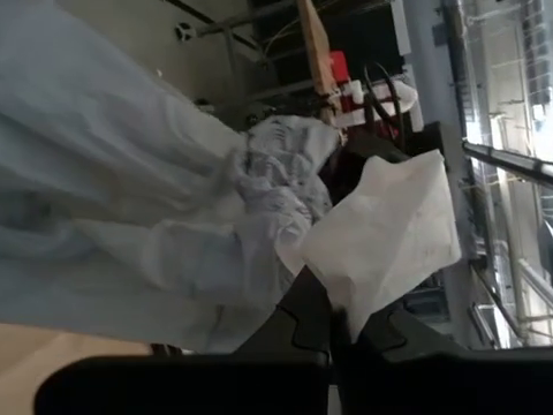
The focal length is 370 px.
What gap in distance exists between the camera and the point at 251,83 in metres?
3.30

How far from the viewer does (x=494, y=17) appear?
3.84 m

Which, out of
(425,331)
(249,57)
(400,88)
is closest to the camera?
(425,331)

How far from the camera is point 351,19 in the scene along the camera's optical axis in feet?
14.34

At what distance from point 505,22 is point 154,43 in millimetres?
3625

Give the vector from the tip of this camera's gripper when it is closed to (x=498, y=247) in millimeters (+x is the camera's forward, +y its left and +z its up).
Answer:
(4616, -2902, -503)

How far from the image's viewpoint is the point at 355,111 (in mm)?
2646

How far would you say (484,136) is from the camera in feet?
14.47

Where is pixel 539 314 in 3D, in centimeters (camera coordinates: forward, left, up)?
(423.2, -313.7, -127.0)

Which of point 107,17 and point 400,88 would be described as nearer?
point 107,17

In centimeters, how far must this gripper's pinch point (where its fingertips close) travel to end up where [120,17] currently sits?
255.9

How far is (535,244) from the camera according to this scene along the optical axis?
13.715 feet

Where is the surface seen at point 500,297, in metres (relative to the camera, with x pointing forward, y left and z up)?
(4.805, -3.006, -1.214)

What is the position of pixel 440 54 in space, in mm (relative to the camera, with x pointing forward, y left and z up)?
(4562, -2061, 1912)

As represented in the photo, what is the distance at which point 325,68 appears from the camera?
9.234 feet

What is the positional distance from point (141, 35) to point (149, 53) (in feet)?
0.37

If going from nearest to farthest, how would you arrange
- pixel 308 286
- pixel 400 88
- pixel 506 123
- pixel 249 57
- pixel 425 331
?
1. pixel 425 331
2. pixel 308 286
3. pixel 400 88
4. pixel 249 57
5. pixel 506 123

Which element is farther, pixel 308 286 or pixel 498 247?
pixel 498 247

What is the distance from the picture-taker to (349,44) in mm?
4418

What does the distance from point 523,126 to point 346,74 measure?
2076 millimetres

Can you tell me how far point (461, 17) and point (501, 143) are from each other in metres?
1.51

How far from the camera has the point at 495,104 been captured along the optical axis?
4.09m

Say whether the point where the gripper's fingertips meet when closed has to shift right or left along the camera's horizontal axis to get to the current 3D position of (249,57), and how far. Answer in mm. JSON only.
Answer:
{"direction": "left", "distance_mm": 258}

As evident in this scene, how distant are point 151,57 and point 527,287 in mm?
4723

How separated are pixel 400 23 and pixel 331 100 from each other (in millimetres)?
2410

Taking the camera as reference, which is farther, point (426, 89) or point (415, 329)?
point (426, 89)

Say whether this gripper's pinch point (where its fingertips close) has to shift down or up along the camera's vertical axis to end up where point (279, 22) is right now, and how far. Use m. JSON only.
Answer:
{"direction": "up", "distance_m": 2.014}
